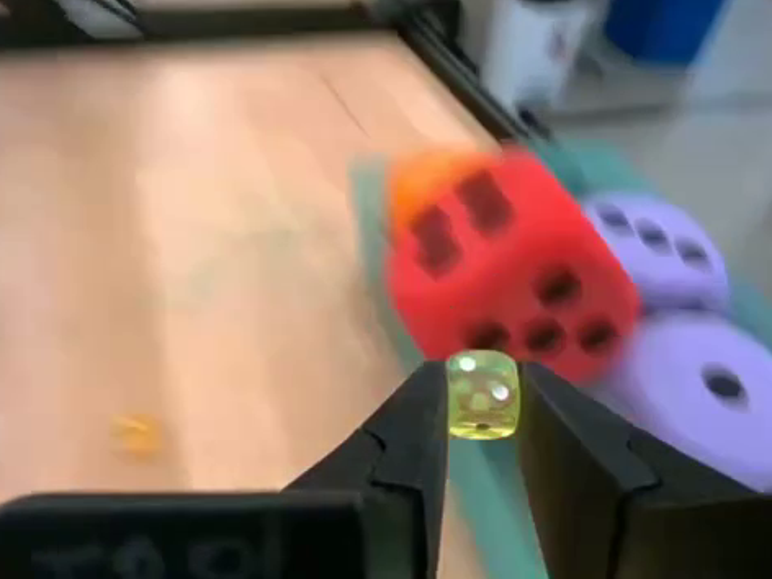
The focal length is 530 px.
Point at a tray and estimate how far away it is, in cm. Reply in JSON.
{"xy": [499, 499], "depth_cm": 25.6}
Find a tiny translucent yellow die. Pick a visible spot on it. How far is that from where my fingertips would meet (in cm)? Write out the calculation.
Where the fingertips would meet: at (477, 382), depth ≈ 10.9 cm
Tiny translucent yellow die: at (481, 396), depth ≈ 10.0 cm
Forward = object depth − fingertip depth = 10.0 − 10.9 = -0.9 cm
Right of the fingertips ≈ 0.0 cm
Down from the fingertips ≈ 0.1 cm
Total distance = √(forward² + right² + down²) = √((-0.9)² + 0.0² + 0.1²) = 0.9 cm
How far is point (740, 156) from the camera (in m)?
2.312
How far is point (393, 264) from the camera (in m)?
0.228
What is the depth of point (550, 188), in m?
0.197
